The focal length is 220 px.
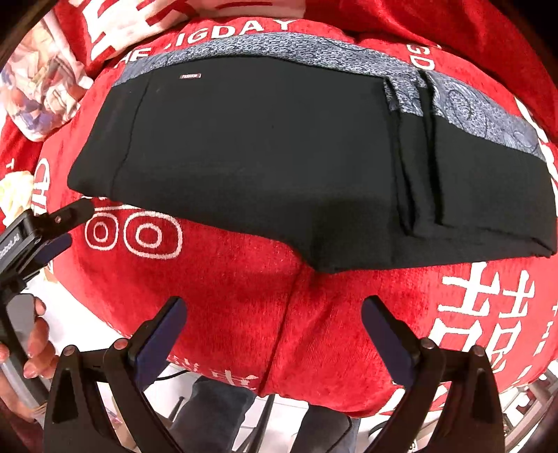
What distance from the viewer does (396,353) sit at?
0.07 m

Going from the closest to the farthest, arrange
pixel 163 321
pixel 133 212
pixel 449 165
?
pixel 163 321 → pixel 449 165 → pixel 133 212

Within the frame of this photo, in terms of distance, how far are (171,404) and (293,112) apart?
4.178 ft

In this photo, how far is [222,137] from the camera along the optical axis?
173 mm

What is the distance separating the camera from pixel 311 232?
170mm

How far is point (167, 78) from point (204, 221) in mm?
169

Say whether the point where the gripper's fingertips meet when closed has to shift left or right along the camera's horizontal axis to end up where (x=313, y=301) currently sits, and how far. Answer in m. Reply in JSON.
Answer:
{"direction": "right", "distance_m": 0.034}

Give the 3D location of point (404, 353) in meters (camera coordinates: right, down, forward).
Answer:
(0.050, 0.045, 0.063)

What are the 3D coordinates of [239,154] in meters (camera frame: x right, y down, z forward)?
(-0.030, -0.072, 0.175)

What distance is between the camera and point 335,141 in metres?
0.17

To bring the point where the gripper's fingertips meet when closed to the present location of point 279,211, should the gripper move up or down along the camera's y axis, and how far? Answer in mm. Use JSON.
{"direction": "up", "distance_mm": 57}

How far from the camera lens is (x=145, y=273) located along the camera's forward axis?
20.2 centimetres

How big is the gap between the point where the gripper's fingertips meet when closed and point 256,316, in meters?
0.08

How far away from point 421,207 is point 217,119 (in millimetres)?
185

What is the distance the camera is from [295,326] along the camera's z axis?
0.621ft

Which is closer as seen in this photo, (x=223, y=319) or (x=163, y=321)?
(x=163, y=321)

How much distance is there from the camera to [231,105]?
16.7cm

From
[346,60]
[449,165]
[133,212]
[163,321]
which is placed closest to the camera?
[163,321]

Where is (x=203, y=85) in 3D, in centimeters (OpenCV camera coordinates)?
(-6.9, -14.8, 16.4)

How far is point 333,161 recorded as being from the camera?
0.17 m

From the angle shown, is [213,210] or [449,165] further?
[213,210]

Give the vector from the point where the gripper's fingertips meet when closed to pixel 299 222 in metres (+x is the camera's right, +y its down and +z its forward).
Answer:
(0.019, -0.048, 0.041)

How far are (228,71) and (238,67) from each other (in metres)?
0.01

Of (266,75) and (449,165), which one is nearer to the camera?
(449,165)

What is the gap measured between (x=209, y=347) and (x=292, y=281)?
0.392 feet

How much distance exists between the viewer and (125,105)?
17.2cm

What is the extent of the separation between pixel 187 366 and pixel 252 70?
0.35 m
